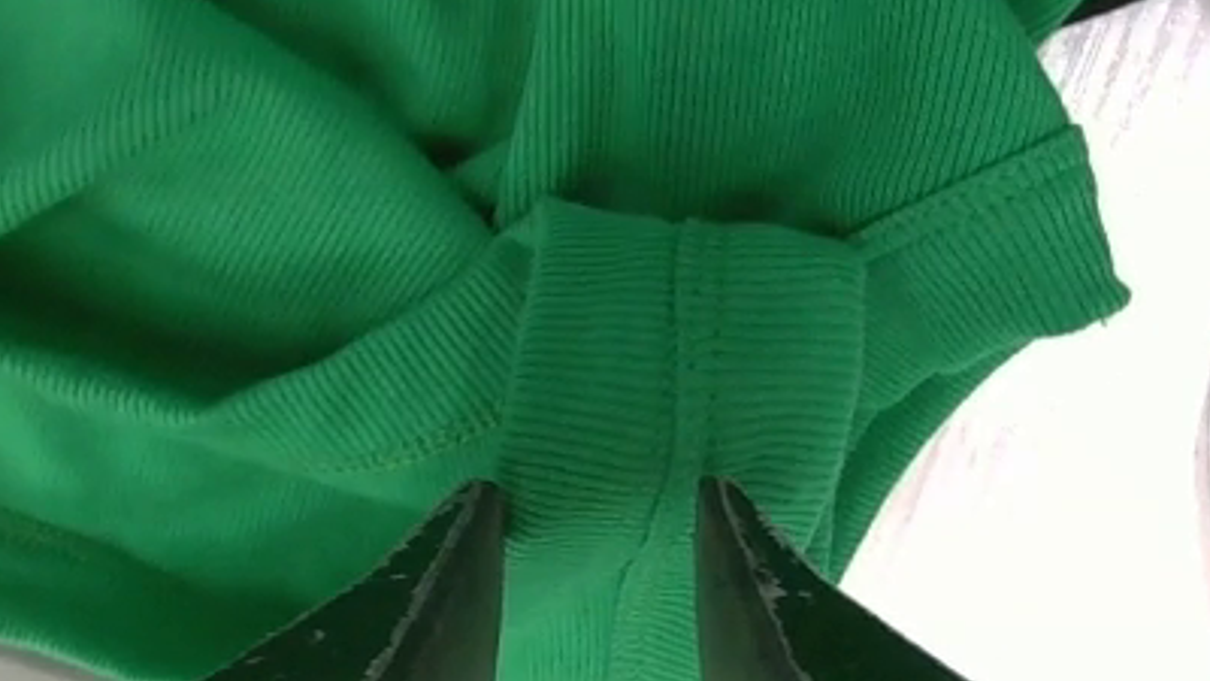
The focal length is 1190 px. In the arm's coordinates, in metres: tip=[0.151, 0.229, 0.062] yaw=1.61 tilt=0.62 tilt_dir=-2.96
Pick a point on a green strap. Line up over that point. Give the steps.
Green strap: at (685, 346)
Where the gripper would land: (598, 493)
Gap right in the image ≈ 0.011 m
Gap up in the image ≈ 0.019 m
Image right, in the arm's axes = (cos(yaw), sin(yaw)) = (cos(1.61), sin(1.61)) = (-0.039, 0.999)
Image up, in the arm's axes = (-sin(yaw), cos(yaw)) = (-0.999, -0.039)
Move = gap right × image right + gap up × image up = 0.011 × (-0.039, 0.999) + 0.019 × (-0.999, -0.039) = (-0.019, 0.010) m
Target = tip + move = (0.151, 0.229) + (-0.019, 0.010) = (0.132, 0.239) m
Distance to move = √((-0.019)² + 0.010²) = 0.021 m
Lined up to begin with (within 0.02 m)? 0.021 ≥ 0.02, so no
